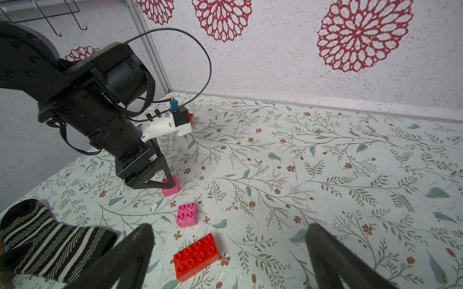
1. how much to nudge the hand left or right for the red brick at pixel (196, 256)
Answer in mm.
50 millimeters left
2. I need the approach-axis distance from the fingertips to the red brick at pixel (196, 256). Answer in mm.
81 millimeters
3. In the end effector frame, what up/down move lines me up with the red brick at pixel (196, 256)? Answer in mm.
162 millimeters down
